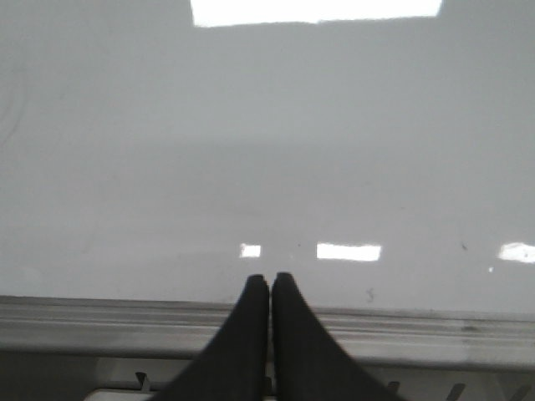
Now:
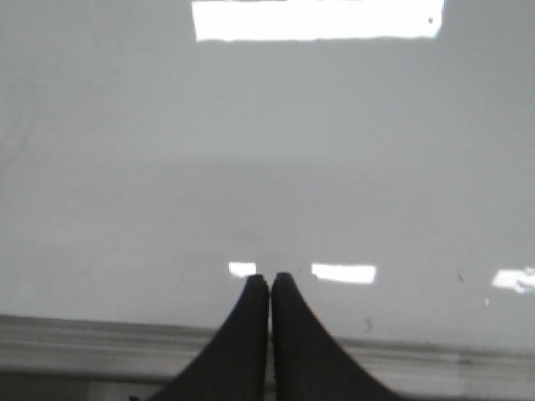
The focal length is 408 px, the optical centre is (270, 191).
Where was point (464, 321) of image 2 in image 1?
[467, 288]
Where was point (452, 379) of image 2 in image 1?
[456, 347]
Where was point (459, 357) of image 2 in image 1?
[464, 324]
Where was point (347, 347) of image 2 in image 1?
[349, 318]
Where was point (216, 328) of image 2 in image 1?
[217, 303]
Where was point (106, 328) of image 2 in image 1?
[106, 305]
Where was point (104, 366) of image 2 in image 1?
[105, 343]
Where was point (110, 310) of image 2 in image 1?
[109, 287]
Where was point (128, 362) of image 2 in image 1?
[129, 339]
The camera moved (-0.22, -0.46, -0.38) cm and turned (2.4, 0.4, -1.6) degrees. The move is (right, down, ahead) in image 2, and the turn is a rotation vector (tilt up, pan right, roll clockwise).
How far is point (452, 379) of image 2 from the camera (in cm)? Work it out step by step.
In image 1: (456, 347)
Lens distortion: small
With the camera's turn undone = (456, 347) rotated by (-2.4, -0.4, 1.6) degrees = (451, 372)
Shift in y = 372 − 379 = -7 px, too small to triangulate
Estimated depth ≈ 15.9 cm
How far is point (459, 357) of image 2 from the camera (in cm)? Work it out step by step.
In image 1: (464, 324)
Lens distortion: small
With the camera's turn undone = (464, 324) rotated by (-2.4, -0.4, 1.6) degrees = (459, 348)
Shift in y = 348 − 357 = -9 px, too small to triangulate
Estimated depth ≈ 16.0 cm
